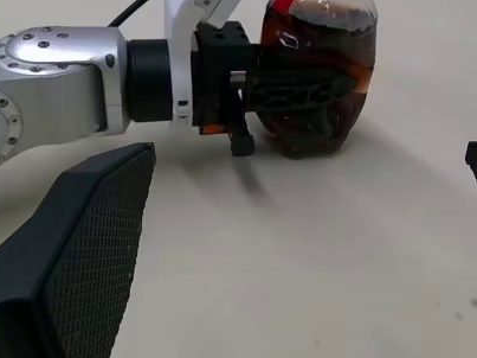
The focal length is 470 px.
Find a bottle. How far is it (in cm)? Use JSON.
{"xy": [321, 17], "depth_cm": 25.8}
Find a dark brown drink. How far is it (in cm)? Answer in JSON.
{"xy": [318, 130], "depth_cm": 29.2}
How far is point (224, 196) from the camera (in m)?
0.278
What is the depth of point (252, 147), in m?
0.263
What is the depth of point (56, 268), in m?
0.060
